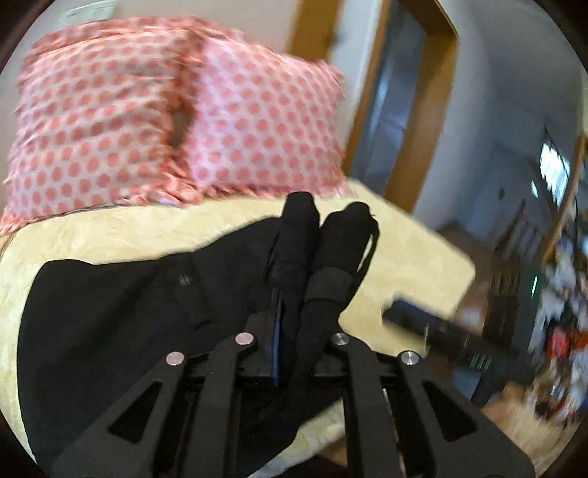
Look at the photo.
What's the distance to pixel column 269, row 154 from the camera position? No need to be exact.
Answer: 18 inches
ok so pixel column 458, row 227 and pixel column 205, row 82, which one is further away from the camera in this shot
Answer: Pixel column 458, row 227
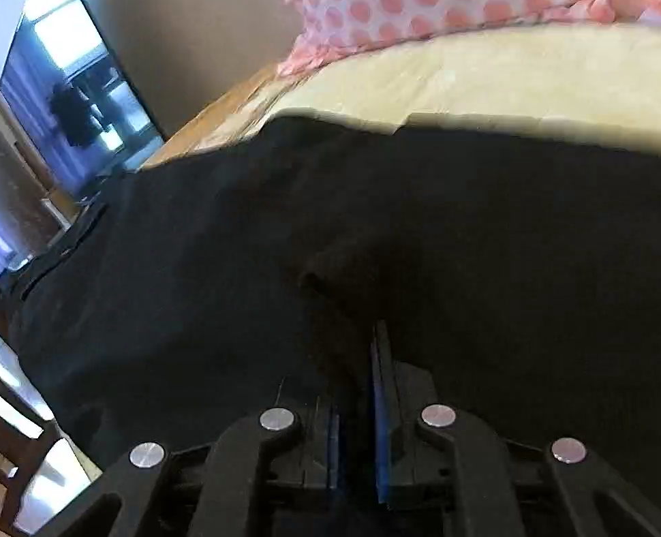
What's the distance to pixel column 591, row 253 from the camera position? No need to be exact.
Answer: 5 inches
ok so pixel column 505, row 27 and pixel column 293, row 28, which one is further away from the camera in this shot
Answer: Pixel column 293, row 28
